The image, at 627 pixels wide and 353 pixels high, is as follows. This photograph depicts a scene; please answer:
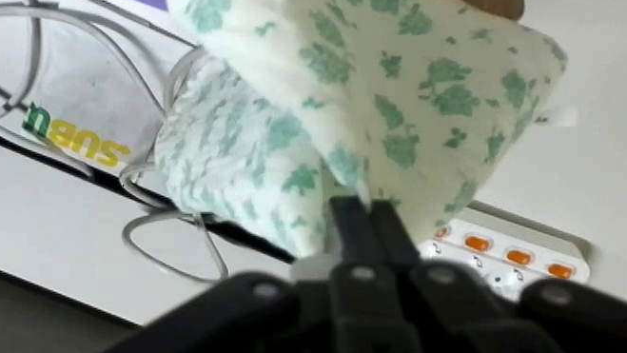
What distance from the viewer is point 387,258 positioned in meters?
0.141

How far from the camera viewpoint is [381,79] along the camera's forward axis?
7.42 inches

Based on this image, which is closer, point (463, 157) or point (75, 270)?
point (463, 157)

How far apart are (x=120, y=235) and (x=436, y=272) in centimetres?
64.2

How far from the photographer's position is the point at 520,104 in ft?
0.654

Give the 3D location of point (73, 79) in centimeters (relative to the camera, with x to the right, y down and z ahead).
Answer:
(-22.1, -9.0, 62.4)

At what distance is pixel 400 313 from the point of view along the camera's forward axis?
0.116 meters

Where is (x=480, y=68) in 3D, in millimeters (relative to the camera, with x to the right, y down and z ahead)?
(45, -30, 197)

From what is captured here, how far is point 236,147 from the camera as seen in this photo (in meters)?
0.197

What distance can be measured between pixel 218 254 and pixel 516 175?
30.3 cm

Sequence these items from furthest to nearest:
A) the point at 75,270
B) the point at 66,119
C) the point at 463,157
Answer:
the point at 75,270 > the point at 66,119 > the point at 463,157

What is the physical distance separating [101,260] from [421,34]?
2.050ft

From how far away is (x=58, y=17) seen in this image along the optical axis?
23.25 inches

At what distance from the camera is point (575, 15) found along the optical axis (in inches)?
23.79

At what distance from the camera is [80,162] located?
0.678m

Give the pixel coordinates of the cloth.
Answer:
(407, 69)

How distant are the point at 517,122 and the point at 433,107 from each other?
0.084 feet

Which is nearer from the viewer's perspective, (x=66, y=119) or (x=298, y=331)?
(x=298, y=331)
